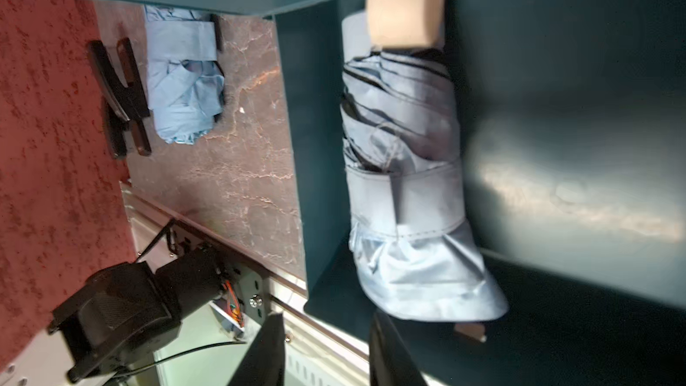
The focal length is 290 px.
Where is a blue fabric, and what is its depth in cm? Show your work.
Position in the image: (184, 71)
Opposite edges: (148, 75), (221, 73)
Size in the image = sqrt((221 - 148)^2 + (75 - 73)^2) = 73 px
True size ≈ 6.5 cm
Distance = focal length * true size / size in the image = 290 * 6.5 / 73 = 25.8 cm
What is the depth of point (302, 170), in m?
0.171
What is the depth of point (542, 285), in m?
0.158
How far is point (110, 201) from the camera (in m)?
0.555
